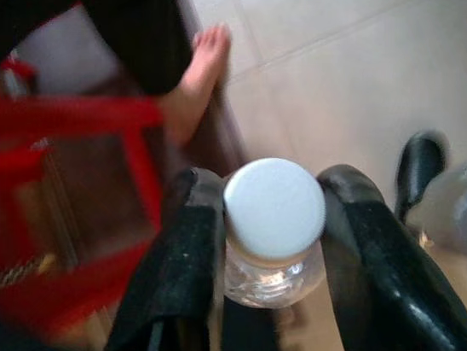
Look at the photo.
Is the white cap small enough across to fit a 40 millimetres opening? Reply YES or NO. YES
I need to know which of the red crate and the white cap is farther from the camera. the red crate
